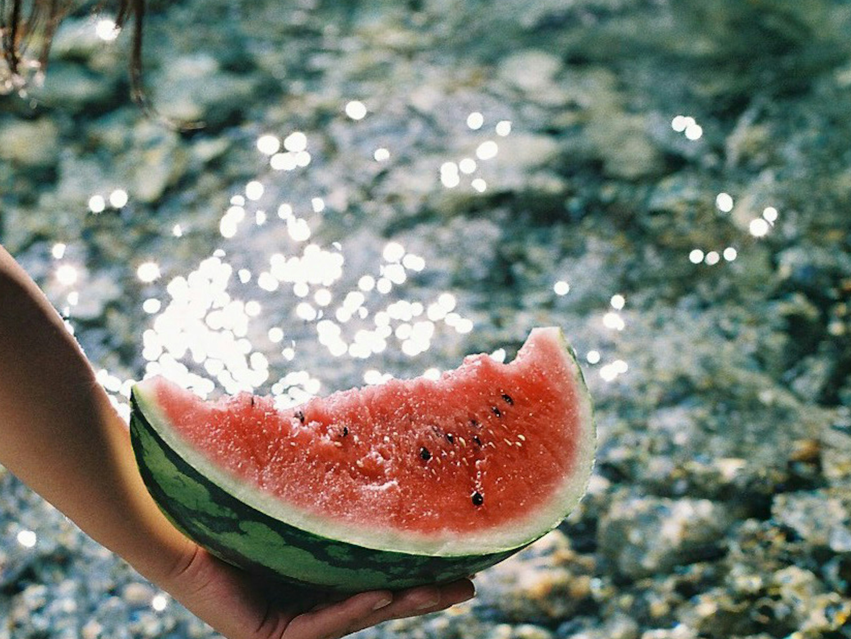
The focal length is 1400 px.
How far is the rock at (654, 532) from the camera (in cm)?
247.9
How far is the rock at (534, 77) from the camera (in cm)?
335.0
